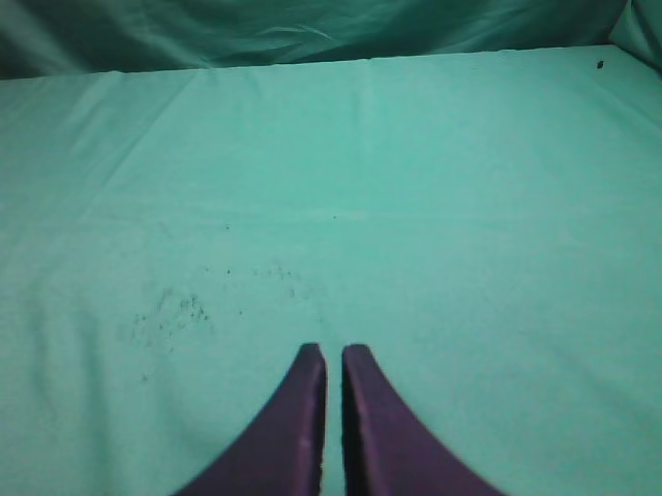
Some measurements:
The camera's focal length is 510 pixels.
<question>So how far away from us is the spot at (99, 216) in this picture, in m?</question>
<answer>Somewhere near 0.422 m.</answer>
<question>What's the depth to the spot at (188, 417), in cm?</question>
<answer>It's about 25.9 cm away.</answer>
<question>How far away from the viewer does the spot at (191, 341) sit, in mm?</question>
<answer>It's about 300 mm away.</answer>
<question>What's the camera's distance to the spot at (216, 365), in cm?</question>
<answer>I'd estimate 28.4 cm.</answer>
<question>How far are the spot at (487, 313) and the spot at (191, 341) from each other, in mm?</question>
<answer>I get 173 mm.</answer>
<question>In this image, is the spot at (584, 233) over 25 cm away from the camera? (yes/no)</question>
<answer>Yes</answer>
